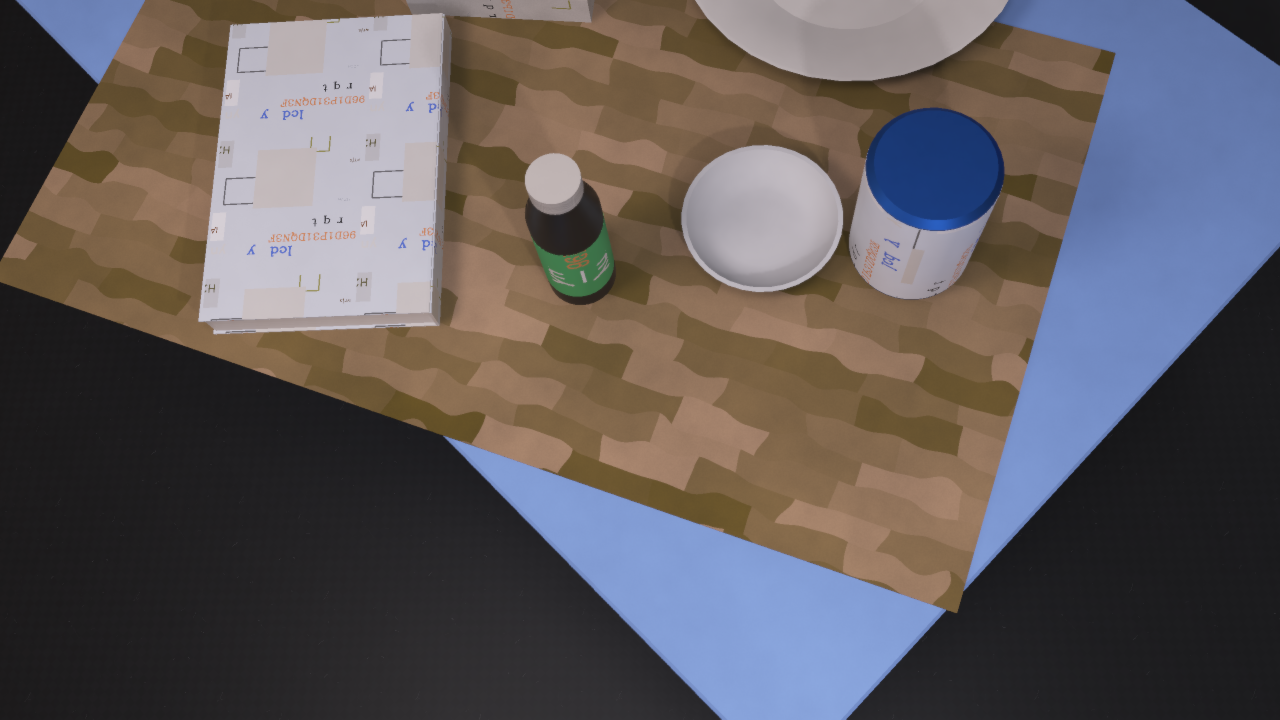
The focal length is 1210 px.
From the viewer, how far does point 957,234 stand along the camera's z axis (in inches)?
25.71

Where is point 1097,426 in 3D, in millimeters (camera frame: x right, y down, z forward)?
(269, 39, 713)

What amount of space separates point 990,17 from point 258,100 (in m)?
0.479

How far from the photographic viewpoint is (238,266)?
0.759 meters

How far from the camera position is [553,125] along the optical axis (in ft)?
2.630

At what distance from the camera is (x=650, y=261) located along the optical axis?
0.766 metres

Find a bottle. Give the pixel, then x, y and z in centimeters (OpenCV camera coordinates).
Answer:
(568,230), at (-3.9, -7.1, 66.4)

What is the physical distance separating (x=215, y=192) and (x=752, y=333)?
355 millimetres

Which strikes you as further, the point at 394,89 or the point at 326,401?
the point at 326,401

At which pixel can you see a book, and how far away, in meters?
(330, 176), 0.775 meters

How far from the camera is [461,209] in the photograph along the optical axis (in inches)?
30.98

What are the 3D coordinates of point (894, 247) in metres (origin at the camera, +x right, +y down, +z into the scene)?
(0.143, -0.063, 0.679)

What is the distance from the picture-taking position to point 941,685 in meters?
1.299

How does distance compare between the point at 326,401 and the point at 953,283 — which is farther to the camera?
the point at 326,401

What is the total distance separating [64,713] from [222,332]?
813mm

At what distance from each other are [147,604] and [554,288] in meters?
0.882

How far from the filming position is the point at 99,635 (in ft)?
4.539

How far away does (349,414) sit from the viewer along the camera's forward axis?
4.742 ft
